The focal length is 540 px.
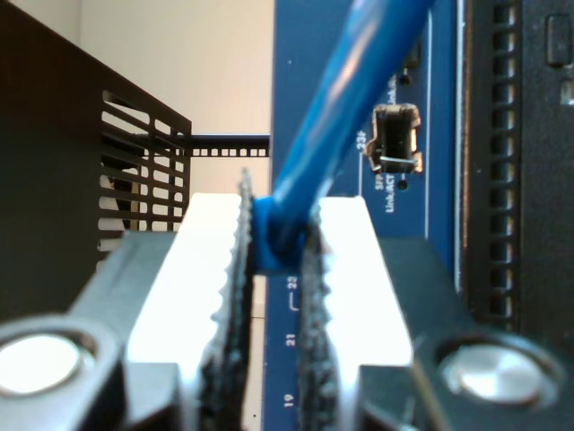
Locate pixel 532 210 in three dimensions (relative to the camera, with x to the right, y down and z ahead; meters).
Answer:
(0.051, -0.001, 0.119)

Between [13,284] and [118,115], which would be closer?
[13,284]

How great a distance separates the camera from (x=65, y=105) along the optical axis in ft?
1.125

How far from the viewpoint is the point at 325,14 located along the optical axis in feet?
0.466

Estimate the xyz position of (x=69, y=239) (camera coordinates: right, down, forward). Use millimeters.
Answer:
(-144, 17, 355)

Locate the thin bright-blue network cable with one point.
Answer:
[336, 118]

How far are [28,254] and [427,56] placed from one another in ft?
0.863

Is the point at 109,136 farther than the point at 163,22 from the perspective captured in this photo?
No

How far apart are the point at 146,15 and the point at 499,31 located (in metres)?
2.415

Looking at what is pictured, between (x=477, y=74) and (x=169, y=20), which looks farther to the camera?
(x=169, y=20)

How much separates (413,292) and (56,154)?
1.009ft

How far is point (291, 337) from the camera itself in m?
0.140

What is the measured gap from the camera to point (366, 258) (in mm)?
88

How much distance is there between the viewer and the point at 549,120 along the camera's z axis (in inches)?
4.69

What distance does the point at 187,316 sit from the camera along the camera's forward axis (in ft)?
0.239

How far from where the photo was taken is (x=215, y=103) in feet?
6.905

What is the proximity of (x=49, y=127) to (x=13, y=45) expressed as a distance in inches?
2.07

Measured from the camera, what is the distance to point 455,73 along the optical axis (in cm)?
13.5
